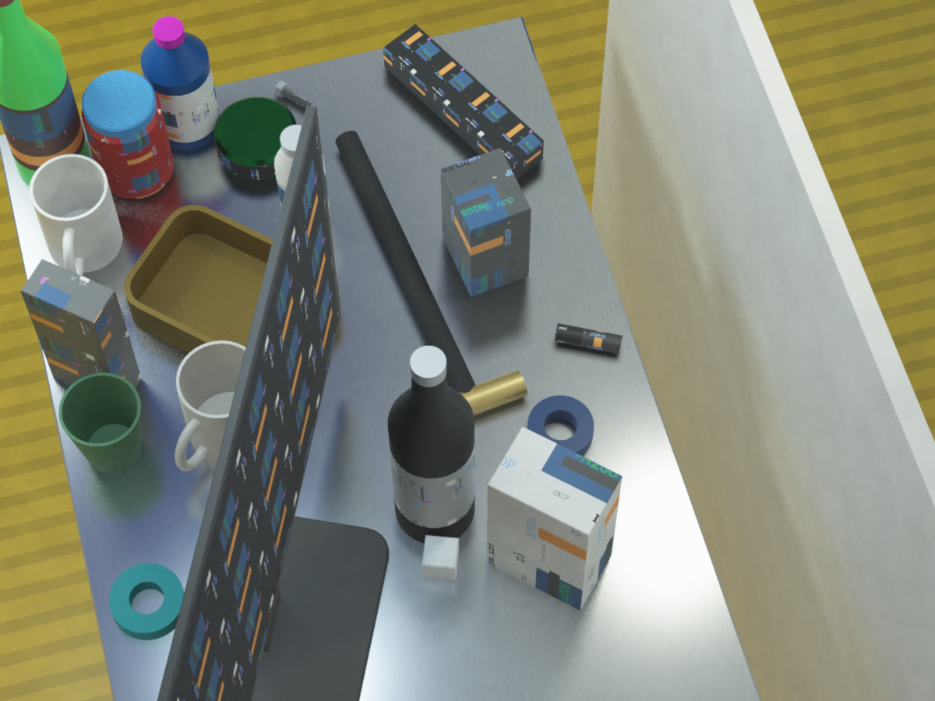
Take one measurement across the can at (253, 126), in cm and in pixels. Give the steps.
True size: about 8.8 cm
Opposite edges: (235, 174), (266, 97)
Apparent size = sqrt((266 - 235)^2 + (174 - 97)^2) = 83 px
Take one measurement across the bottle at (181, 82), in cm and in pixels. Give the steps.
True size: about 6.0 cm
Opposite edges: (153, 88), (212, 76)
Apparent size = sqrt((212 - 153)^2 + (88 - 76)^2) = 60 px
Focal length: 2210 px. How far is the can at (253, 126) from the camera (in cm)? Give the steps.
Depth = focal length * true size / apparent size = 2210 * 8.8 / 83 = 234.3 cm
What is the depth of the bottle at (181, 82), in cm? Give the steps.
Depth = focal length * true size / apparent size = 2210 * 6.0 / 60 = 221.0 cm
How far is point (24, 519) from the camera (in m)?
2.988
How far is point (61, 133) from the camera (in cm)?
218.3
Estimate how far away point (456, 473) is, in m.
1.950
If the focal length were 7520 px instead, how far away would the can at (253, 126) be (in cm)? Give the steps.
Depth = focal length * true size / apparent size = 7520 * 8.8 / 83 = 797.3 cm
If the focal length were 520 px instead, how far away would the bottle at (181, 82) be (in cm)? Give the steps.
Depth = focal length * true size / apparent size = 520 * 6.0 / 60 = 52.0 cm
